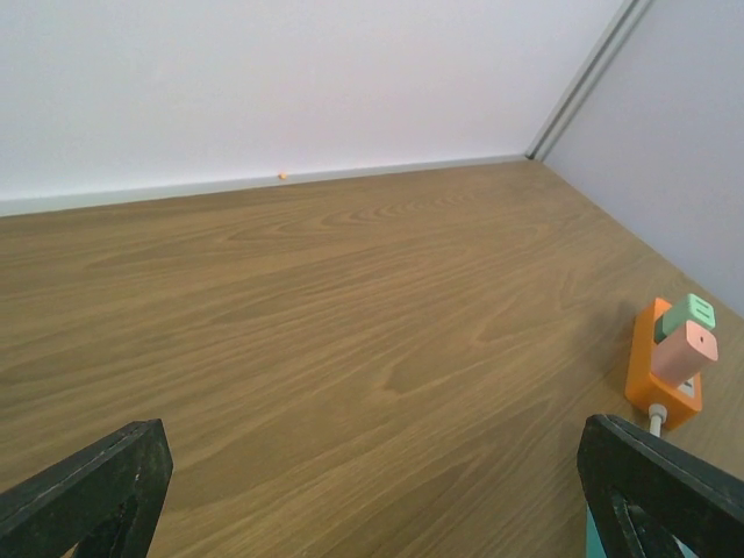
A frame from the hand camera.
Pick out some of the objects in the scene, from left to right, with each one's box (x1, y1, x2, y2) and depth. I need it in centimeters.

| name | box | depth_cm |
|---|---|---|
| orange power strip | [625, 298, 702, 430] | 38.9 |
| teal plastic object | [654, 294, 716, 343] | 40.5 |

